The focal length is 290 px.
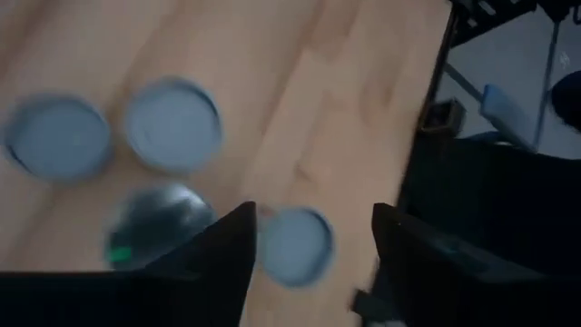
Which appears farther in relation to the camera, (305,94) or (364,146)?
(364,146)

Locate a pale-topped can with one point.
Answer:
[295,245]

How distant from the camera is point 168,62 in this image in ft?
0.898

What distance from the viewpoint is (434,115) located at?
394 millimetres

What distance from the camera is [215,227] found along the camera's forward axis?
0.265ft

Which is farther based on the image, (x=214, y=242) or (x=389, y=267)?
(x=389, y=267)

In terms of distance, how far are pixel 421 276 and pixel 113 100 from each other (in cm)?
27.2

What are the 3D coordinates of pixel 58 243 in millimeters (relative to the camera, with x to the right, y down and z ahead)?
(-183, 60, 228)

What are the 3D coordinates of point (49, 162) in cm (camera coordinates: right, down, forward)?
(-17.1, -0.3, 20.5)

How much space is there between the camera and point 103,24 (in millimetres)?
253

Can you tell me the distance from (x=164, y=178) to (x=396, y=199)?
28.0 cm

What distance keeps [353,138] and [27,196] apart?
1.034 feet

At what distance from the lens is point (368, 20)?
387 millimetres

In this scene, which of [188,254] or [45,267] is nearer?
[188,254]

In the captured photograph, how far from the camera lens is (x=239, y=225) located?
8.2cm

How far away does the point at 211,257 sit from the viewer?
64 mm

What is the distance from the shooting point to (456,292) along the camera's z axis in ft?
0.202

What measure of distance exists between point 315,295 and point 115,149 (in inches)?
9.70
